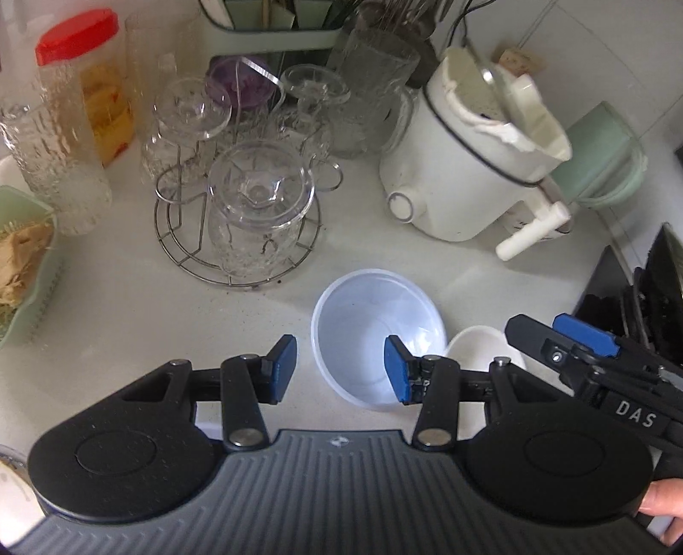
Q: Taking depth into account, what's the distance between point (317, 383) and point (206, 248)?
A: roughly 0.158 m
Q: Tell me the distance between the camera and the translucent white plastic bowl. It may not be in the frame, in which case answer 'N/A'.
A: roughly 0.305 m
